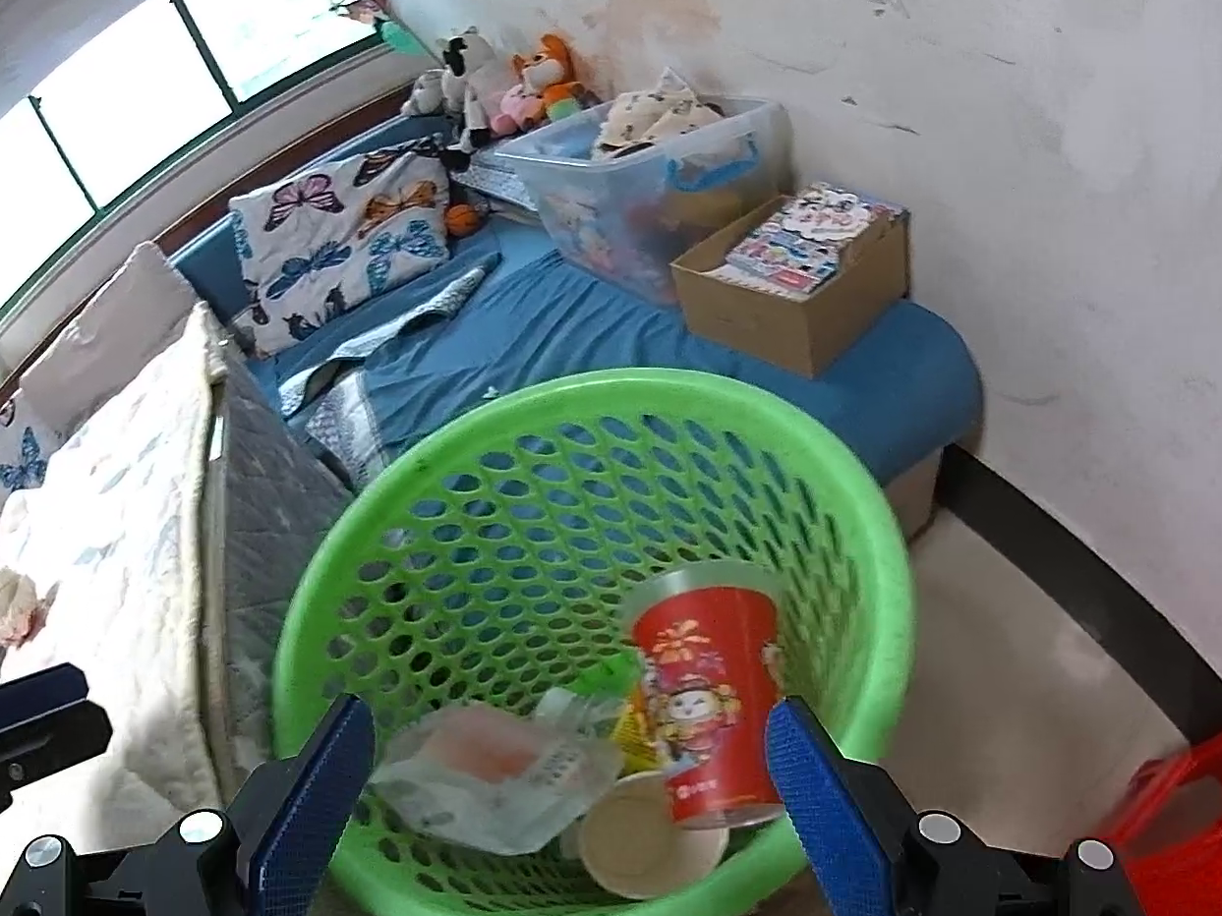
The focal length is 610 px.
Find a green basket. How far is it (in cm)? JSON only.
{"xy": [479, 571], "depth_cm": 36.7}
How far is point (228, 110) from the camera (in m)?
1.640
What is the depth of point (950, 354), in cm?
62.6
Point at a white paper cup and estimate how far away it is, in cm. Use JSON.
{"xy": [638, 851], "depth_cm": 27.0}
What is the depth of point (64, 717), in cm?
13.3
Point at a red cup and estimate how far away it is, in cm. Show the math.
Pixel: (703, 624)
Edges: (645, 697), (781, 692)
Span in pixels = √((781 - 645)² + (697 - 692)²) = 136 px
Actual span ≈ 6.4 cm
Distance from the camera = focal length × actual span / span in pixels = 610 × 6.4 / 136 = 28.7 cm
